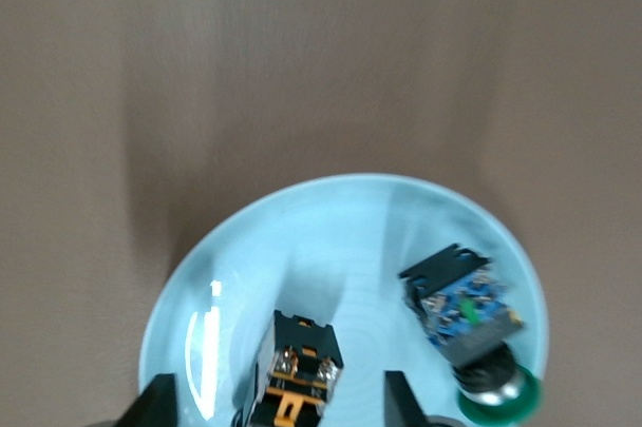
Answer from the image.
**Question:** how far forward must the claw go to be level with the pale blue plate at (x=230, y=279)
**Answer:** approximately 0.021 m

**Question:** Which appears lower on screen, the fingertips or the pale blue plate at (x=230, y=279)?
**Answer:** the fingertips

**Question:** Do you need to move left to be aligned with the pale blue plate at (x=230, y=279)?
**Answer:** yep

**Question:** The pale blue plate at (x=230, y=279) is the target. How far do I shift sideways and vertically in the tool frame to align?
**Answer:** left 0.024 m, up 0.039 m

